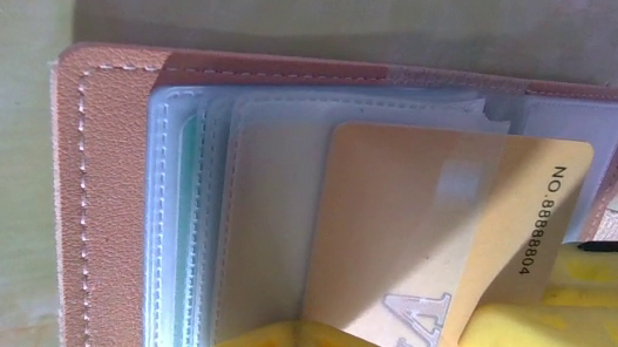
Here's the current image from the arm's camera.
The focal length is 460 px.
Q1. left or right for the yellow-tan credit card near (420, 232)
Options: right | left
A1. right

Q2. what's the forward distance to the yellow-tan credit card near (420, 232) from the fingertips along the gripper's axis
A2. 7 millimetres.

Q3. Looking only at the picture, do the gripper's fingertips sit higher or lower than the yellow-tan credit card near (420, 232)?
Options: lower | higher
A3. lower

